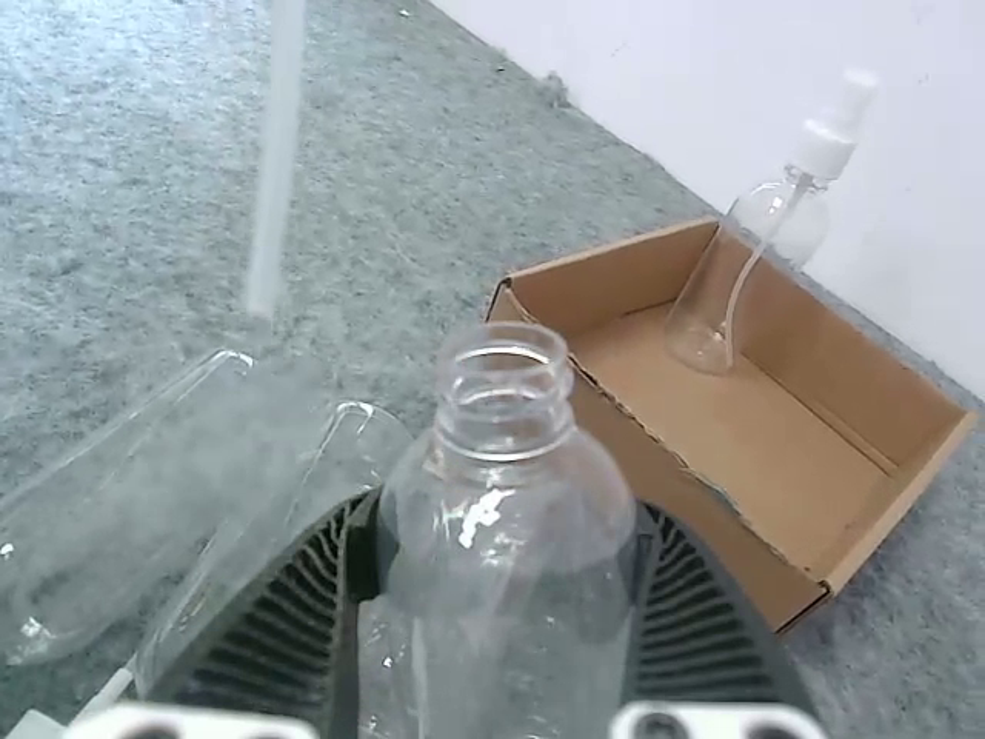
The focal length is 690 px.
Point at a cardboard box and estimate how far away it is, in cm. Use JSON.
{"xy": [791, 461], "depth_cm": 32.5}
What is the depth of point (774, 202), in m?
0.304
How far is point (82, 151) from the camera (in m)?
0.335
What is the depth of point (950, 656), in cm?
27.2
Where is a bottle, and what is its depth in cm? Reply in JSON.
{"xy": [777, 219], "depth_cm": 30.4}
